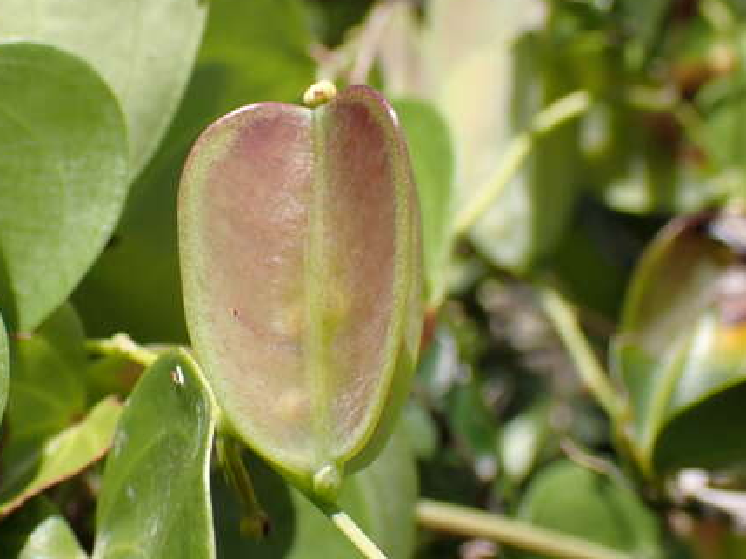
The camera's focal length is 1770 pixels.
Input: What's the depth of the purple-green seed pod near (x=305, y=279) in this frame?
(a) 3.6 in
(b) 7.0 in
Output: a
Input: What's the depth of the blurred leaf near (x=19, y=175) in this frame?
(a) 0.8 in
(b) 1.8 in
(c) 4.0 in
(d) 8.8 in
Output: c
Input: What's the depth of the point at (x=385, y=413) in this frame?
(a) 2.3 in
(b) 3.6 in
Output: b
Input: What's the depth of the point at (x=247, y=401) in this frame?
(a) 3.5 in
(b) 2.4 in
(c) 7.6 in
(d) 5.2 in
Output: a
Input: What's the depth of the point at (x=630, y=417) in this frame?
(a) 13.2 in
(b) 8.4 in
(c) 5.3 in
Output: c
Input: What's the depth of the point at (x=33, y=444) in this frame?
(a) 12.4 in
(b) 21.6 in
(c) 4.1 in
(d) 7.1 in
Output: c
